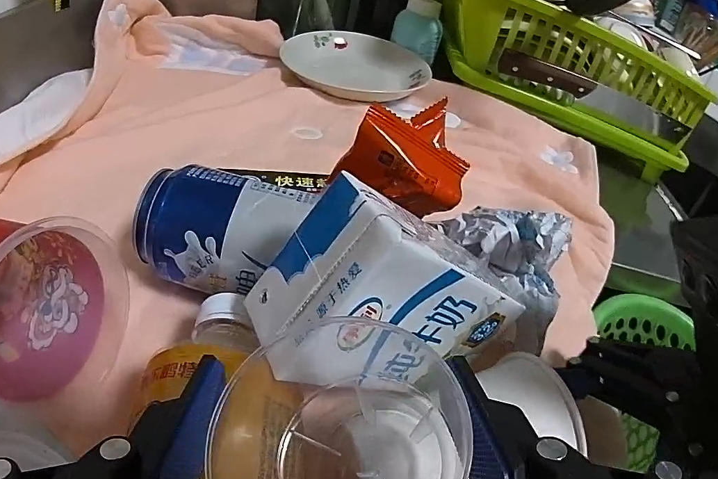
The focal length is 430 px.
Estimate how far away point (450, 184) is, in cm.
20.7
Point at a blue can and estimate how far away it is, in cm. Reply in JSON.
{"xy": [208, 230], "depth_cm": 18.9}
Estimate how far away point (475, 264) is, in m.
0.18
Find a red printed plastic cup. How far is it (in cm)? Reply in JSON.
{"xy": [30, 302], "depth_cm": 19.2}
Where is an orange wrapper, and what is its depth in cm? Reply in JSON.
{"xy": [401, 158], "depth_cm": 19.7}
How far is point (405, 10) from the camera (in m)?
0.52
